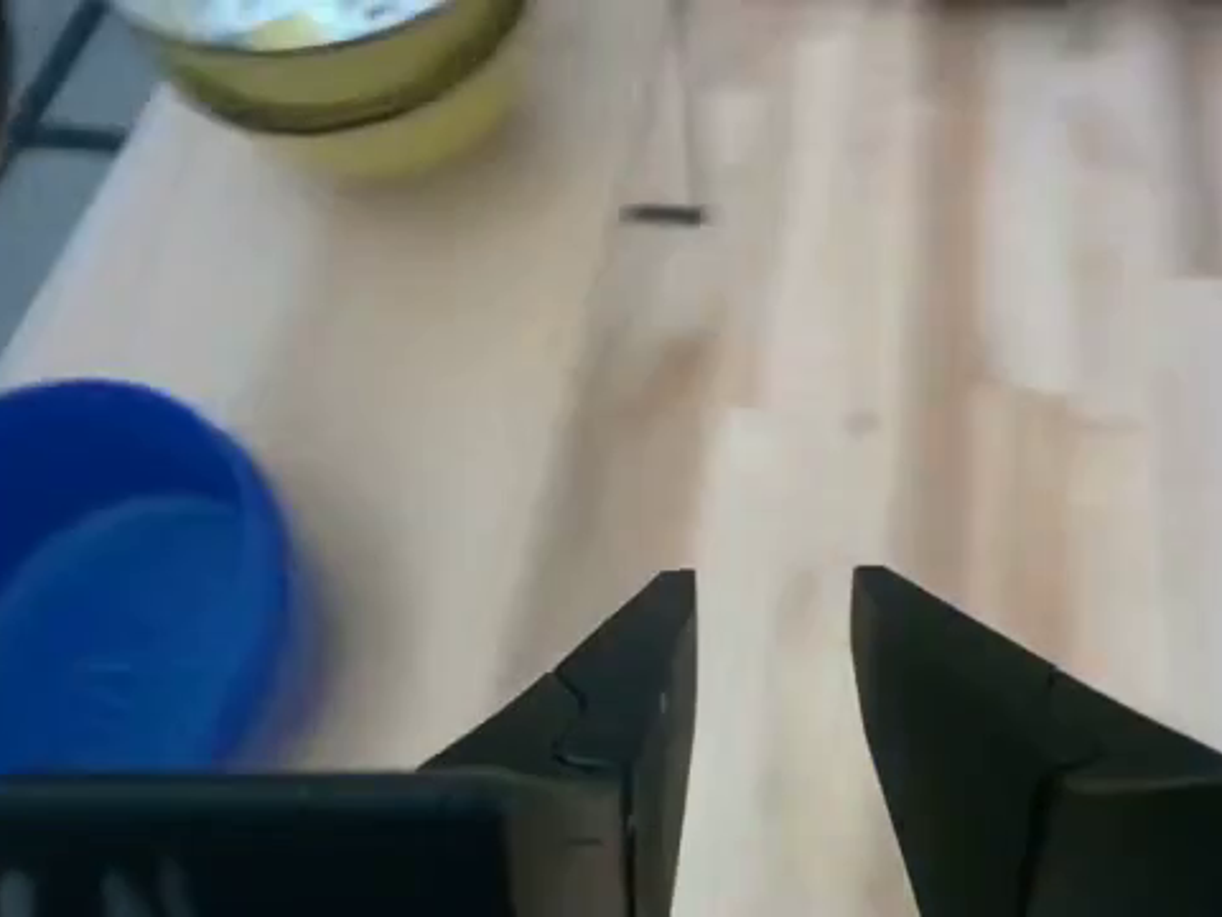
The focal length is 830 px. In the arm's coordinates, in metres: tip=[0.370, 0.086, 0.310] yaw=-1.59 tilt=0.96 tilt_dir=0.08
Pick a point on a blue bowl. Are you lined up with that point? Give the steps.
Blue bowl: at (92, 599)
Where the gripper would land if lowered vertically: (825, 838)
Offset right in the picture ~ -0.211 m
Offset up in the picture ~ 0.061 m
Picture right, in the arm's axes = (cos(yaw), sin(yaw)) = (cos(-1.59), sin(-1.59)) = (-0.019, -1.000)
Picture up, in the arm's axes = (-sin(yaw), cos(yaw)) = (1.000, -0.019)
Move = offset right * picture right + offset up * picture up = -0.211 * (-0.019, -1.000) + 0.061 * (1.000, -0.019) = (0.065, 0.210) m
Goal = tip + move = (0.370, 0.086) + (0.065, 0.210) = (0.435, 0.296) m
Length of the move = sqrt(0.065**2 + 0.210**2) = 0.220 m
Lined up (within 0.02 m)? 0.220 >= 0.02, so no
